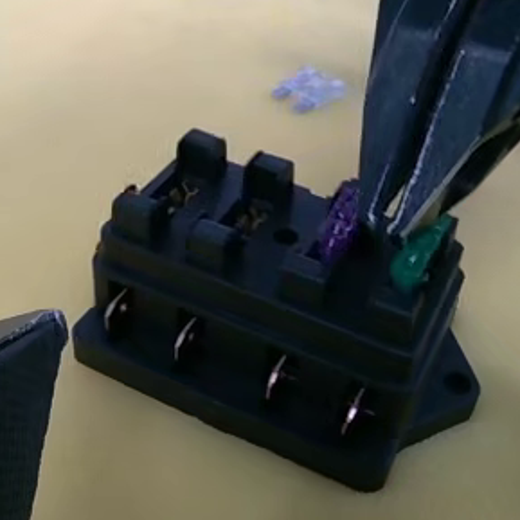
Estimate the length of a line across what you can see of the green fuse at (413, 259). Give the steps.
Real size ≈ 1.2 cm
Edge pixels: (400, 289), (430, 225)
Size in pixels = sqrt((430 - 400)^2 + (289 - 225)^2) = 71 px
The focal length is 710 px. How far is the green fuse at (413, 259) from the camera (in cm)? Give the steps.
Distance = focal length * real size / size in pixels = 710 * 1.2 / 71 = 12.0 cm
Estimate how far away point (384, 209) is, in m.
0.116
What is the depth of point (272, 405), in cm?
12.9
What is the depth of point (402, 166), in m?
0.113
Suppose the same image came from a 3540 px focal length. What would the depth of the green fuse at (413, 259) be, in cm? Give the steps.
Distance = focal length * real size / size in pixels = 3540 * 1.2 / 71 = 59.8 cm
